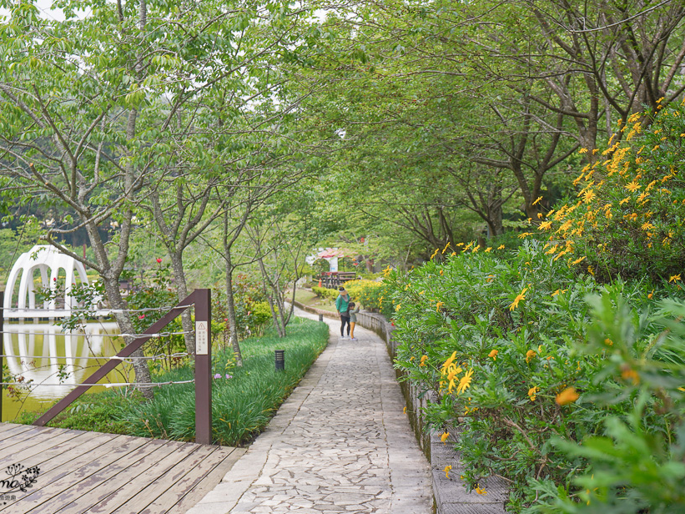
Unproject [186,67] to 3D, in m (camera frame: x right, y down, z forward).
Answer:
(-1.85, -2.25, 6.14)

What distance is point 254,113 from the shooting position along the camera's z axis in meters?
9.27

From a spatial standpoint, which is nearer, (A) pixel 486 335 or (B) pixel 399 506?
(A) pixel 486 335

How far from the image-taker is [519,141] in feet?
33.4

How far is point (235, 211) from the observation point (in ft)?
45.1

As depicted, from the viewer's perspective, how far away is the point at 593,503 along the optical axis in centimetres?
73

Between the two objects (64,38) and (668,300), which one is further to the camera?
(64,38)

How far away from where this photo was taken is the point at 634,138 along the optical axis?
13.1ft

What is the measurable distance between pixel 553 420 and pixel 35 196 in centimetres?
758

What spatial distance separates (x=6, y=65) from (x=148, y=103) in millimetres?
1832

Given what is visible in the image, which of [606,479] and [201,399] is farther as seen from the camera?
[201,399]

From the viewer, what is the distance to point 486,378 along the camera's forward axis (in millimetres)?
2175

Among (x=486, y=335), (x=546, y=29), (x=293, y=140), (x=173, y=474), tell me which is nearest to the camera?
(x=486, y=335)

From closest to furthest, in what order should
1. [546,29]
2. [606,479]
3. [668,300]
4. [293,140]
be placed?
1. [606,479]
2. [668,300]
3. [546,29]
4. [293,140]

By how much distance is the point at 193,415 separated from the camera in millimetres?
5609

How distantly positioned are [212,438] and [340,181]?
6.11m

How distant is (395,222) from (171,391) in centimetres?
909

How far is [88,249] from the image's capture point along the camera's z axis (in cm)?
5412

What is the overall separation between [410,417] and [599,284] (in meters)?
3.38

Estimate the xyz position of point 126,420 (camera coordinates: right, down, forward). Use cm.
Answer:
(-248, 187, 597)

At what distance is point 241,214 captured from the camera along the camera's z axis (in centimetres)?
1314

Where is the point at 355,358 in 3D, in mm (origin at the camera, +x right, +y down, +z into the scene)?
(290, 2311, 11692)

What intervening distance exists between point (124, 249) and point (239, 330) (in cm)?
807
